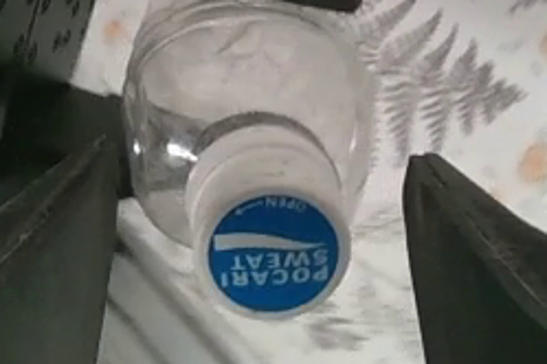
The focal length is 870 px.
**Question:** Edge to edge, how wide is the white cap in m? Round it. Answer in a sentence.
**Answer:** A gripper closing on the white cap needs an opening of about 0.03 m.

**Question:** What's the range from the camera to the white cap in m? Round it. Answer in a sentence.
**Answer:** The estimated depth of the white cap from the camera is 0.15 m.

